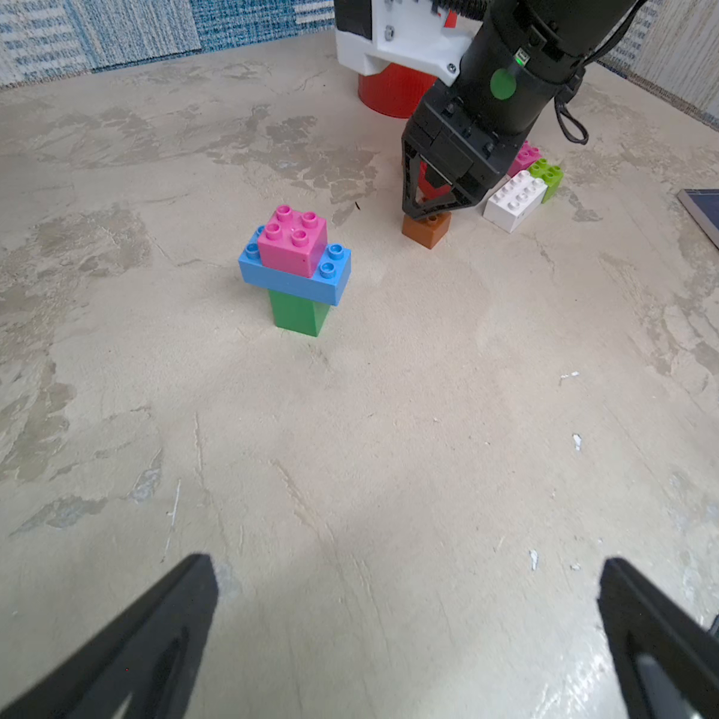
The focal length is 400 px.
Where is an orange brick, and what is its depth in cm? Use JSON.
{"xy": [424, 230], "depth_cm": 33.9}
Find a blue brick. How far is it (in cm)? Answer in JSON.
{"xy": [316, 288], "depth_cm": 24.4}
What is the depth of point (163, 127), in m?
0.402
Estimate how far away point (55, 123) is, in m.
0.390
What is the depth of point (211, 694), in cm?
17.8
